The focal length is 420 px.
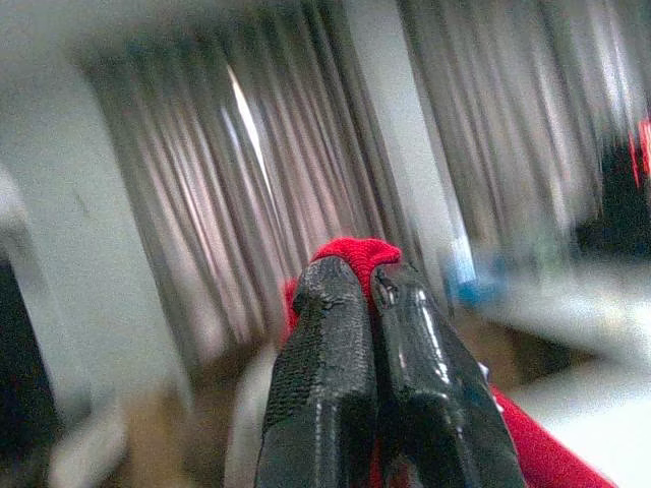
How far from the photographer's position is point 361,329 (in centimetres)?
6.5

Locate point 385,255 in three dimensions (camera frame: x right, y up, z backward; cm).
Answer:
(1.2, -0.3, -9.3)

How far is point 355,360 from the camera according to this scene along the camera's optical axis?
0.198ft

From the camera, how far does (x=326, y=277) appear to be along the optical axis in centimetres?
8.3

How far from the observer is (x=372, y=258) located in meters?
0.09

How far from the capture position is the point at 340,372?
59 mm

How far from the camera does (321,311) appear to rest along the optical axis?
0.230 feet

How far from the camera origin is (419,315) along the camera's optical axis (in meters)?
0.07

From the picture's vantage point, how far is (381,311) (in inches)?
2.82

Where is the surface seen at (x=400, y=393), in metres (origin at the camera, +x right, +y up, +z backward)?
(0.010, -0.021, -0.059)

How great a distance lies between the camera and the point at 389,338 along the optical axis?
0.216ft
